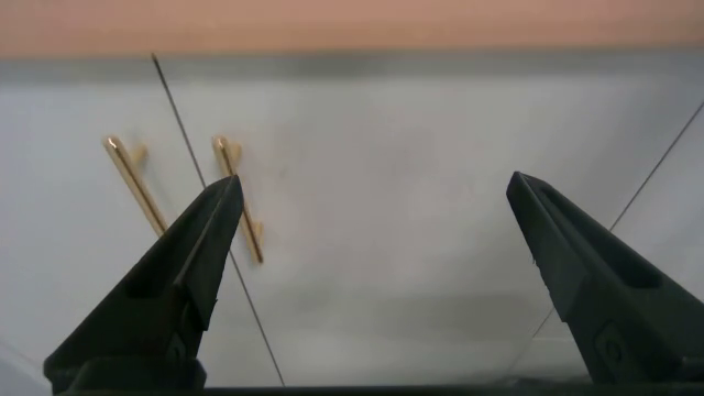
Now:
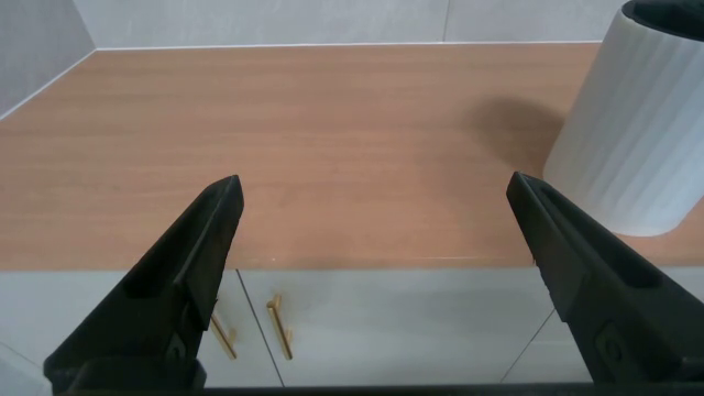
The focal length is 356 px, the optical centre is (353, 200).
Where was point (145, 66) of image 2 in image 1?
out of view
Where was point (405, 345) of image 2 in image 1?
[427, 258]
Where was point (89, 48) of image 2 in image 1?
out of view
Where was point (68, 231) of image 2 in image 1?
out of view
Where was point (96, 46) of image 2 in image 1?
out of view
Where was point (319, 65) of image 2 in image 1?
out of view
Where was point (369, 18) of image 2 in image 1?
out of view
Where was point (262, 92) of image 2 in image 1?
out of view
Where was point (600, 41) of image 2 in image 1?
out of view
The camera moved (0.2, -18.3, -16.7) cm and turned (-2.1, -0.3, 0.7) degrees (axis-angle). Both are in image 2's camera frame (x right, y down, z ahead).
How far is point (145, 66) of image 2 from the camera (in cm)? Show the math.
In image 1: out of view, so can't triangulate
Estimated depth ~ 72.8 cm
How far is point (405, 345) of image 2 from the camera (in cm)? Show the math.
In image 1: (427, 258)
Lens distortion: small
Corrected for the turn = (427, 258) rotated by (2.1, 0.3, -0.7) degrees = (429, 244)
Parallax in y = 244 - 345 = -101 px
Pixels from centre = 244 - 200 = 44 px
Depth = (focal length * move down - pixels from centre * move ahead) / parallax = (356 * (-18.3) - 44 * (-16.7)) / (-101) = (-6514.8 - (-734.8)) / (-101) = -5780 / (-101) = 57.2 cm
